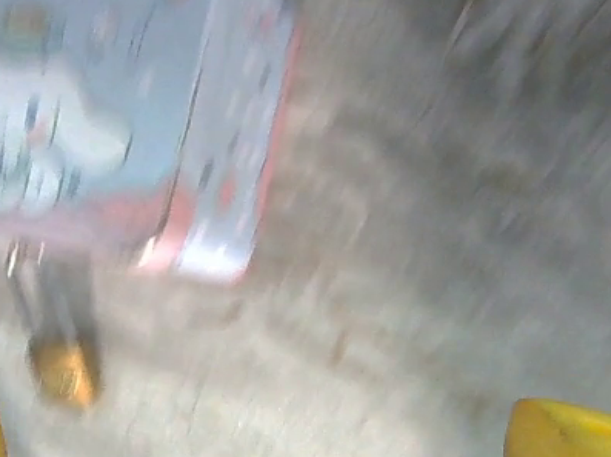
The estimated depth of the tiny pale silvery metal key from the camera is twenty-nine centimetres.
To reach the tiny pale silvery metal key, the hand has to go left.
